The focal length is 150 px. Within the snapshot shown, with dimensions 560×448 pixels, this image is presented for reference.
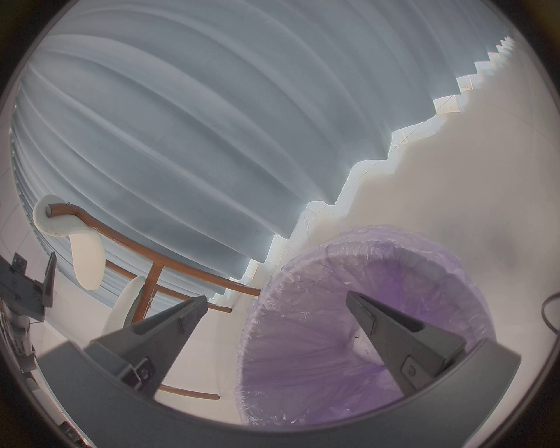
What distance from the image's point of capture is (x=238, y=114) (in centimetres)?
28.1

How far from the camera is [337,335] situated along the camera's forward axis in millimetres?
197

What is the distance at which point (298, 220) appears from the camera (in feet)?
1.79

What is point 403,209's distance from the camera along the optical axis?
0.954 ft

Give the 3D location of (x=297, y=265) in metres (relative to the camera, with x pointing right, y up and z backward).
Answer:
(0.019, -0.041, -0.149)

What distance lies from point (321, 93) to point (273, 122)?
14.4 cm

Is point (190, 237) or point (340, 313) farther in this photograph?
point (190, 237)

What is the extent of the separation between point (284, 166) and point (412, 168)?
13.89 inches

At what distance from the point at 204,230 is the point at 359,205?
506 mm

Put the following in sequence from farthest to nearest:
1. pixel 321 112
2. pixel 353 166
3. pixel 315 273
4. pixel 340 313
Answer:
pixel 353 166 > pixel 321 112 > pixel 340 313 > pixel 315 273

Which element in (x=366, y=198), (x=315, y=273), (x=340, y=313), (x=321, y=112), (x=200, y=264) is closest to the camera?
(x=315, y=273)

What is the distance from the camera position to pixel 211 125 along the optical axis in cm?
35.4

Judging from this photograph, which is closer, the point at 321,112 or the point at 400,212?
the point at 400,212

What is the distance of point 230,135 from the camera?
0.38 meters

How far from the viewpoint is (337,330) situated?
193 mm

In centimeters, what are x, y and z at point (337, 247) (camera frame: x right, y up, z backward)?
(4.9, -1.9, -12.2)

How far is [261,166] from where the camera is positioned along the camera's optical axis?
443 mm

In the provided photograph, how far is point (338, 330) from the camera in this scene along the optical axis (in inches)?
7.65

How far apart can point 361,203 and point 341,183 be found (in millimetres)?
98

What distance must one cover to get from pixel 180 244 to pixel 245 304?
1.252 feet

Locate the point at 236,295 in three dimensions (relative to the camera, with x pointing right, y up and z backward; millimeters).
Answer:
(-214, -352, -700)

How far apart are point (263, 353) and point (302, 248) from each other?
38.7 centimetres

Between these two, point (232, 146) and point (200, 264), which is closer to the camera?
point (232, 146)
